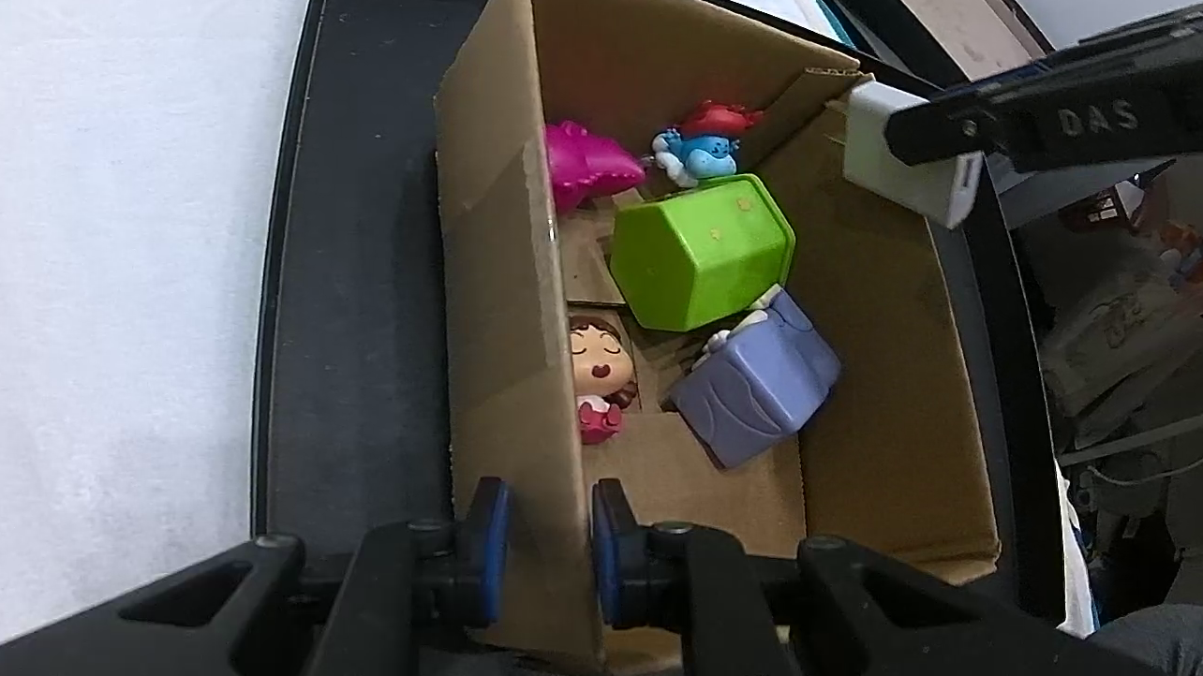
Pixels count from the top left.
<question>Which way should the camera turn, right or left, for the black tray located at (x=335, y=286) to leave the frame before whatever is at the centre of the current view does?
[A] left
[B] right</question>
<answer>[B] right</answer>
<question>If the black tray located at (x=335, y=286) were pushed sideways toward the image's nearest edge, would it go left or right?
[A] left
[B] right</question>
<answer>[A] left</answer>
